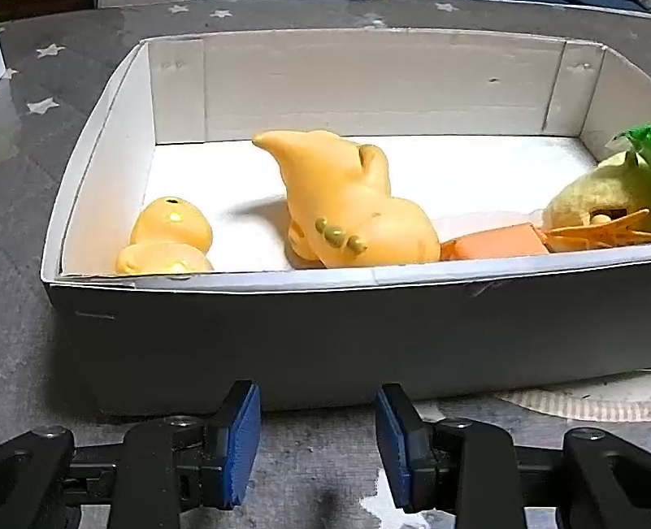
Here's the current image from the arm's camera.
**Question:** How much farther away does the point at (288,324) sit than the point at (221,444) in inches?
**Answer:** 2.8

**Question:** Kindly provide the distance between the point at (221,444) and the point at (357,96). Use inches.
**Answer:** 10.5

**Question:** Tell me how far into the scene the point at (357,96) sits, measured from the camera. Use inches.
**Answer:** 13.4

